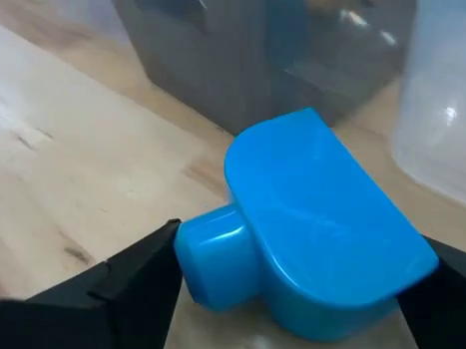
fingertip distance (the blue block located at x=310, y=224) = 3cm
